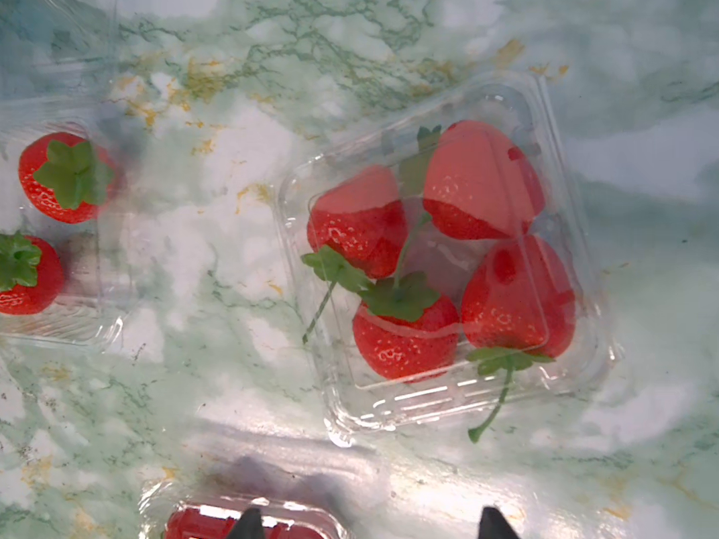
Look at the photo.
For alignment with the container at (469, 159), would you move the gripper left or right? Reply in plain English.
The answer is right.
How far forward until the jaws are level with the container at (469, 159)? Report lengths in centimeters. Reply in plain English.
Approximately 8.7cm.
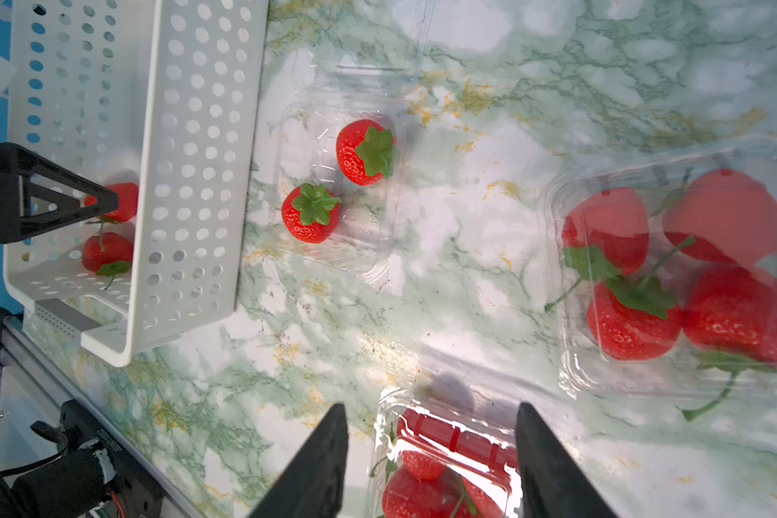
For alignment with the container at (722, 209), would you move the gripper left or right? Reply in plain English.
The answer is right.
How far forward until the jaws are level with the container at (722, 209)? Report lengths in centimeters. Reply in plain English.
Approximately 6.9cm.
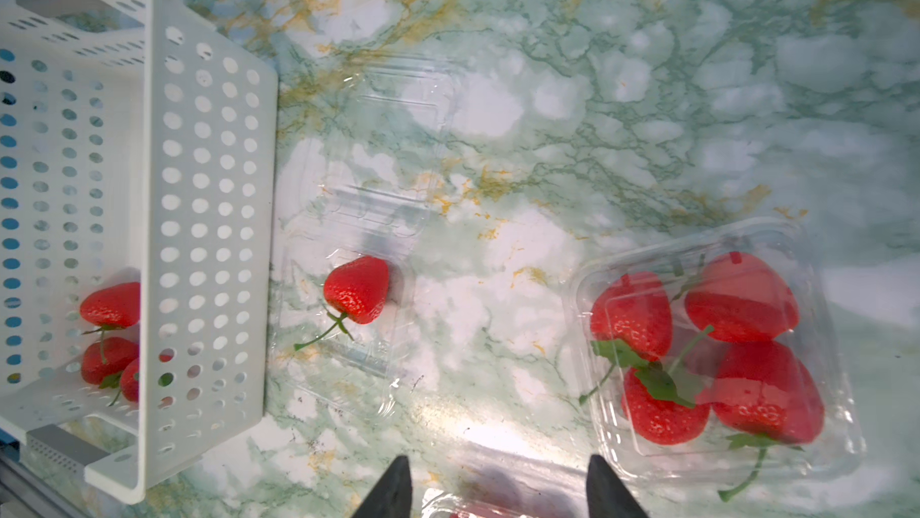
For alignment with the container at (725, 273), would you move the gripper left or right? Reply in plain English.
The answer is right.
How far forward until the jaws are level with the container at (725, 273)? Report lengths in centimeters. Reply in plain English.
Approximately 7.3cm.
